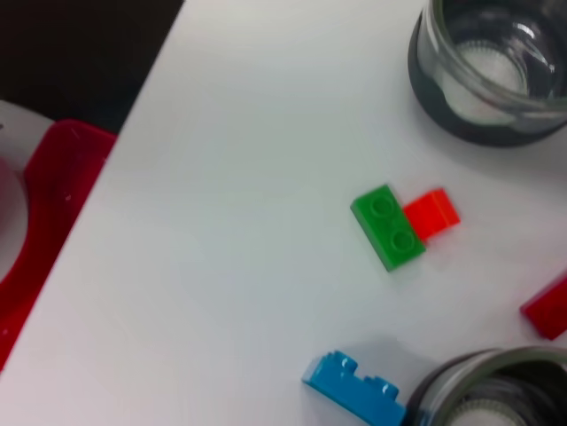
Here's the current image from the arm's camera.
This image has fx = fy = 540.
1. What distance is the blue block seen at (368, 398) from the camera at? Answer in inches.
6.8
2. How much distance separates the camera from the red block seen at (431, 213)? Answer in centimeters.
20.9
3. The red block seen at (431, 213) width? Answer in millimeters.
17
